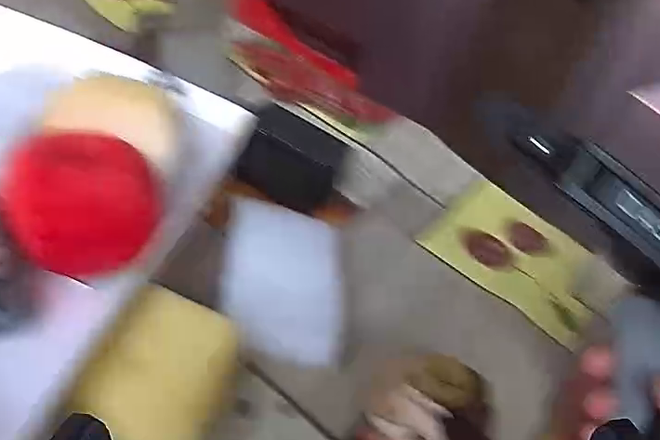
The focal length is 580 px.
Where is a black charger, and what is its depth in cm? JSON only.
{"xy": [287, 158], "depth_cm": 31.3}
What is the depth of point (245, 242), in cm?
25.8
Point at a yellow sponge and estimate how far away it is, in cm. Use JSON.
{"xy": [162, 377], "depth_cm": 17.7}
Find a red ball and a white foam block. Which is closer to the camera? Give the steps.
Red ball: at (78, 209), depth ≈ 18.9 cm
White foam block: at (283, 279), depth ≈ 24.6 cm
Depths: 18.9 < 24.6
Answer: red ball
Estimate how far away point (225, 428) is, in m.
0.206
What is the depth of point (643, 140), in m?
0.588
